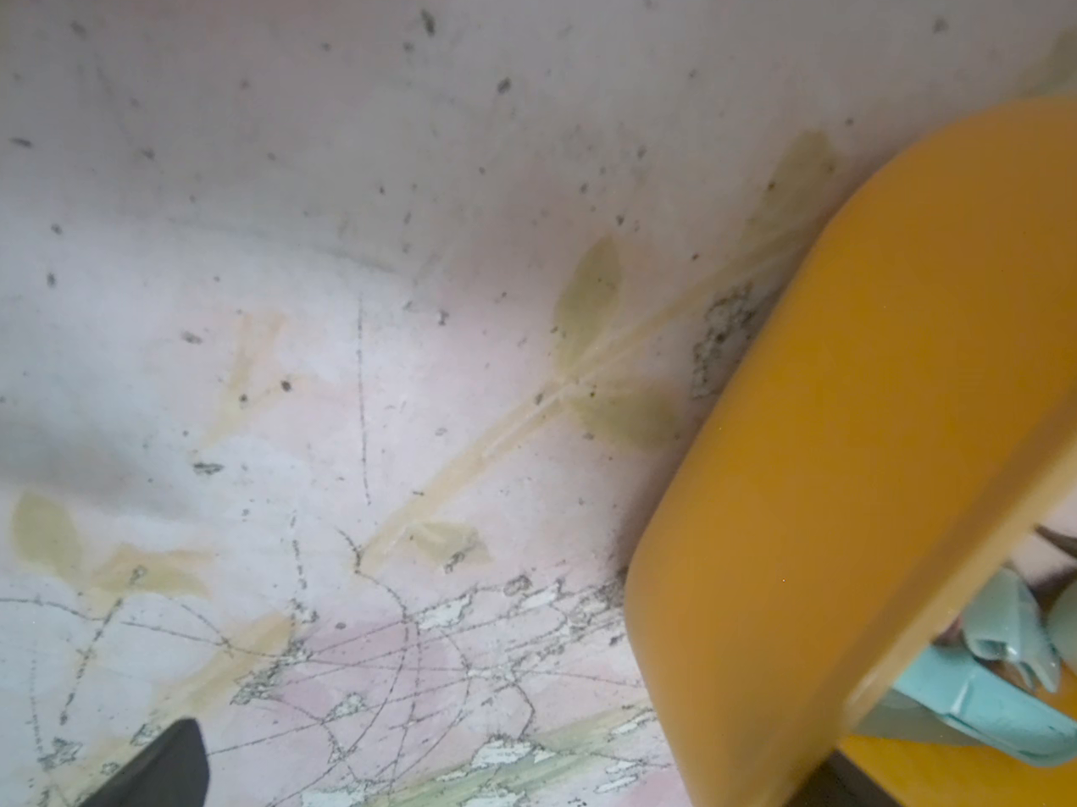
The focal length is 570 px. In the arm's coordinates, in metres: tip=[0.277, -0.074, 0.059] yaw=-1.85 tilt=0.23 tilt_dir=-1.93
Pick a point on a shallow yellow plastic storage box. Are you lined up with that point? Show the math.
Shallow yellow plastic storage box: at (1048, 256)
Where the gripper would land: (445, 561)
Gap right in the image ≈ 0.068 m
Gap up in the image ≈ 0.075 m
Image right, in the arm's axes = (cos(yaw), sin(yaw)) = (cos(-1.85), sin(-1.85)) = (-0.276, -0.961)
Image up, in the arm's axes = (-sin(yaw), cos(yaw)) = (0.961, -0.276)
Move = gap right × image right + gap up × image up = 0.068 × (-0.276, -0.961) + 0.075 × (0.961, -0.276) = (0.053, -0.086) m
Goal = tip + move = (0.277, -0.074) + (0.053, -0.086) = (0.330, -0.160) m
Distance to move = √(0.053² + (-0.086)²) = 0.101 m
Lined up (within 0.02 m)? 0.101 ≥ 0.02, so no
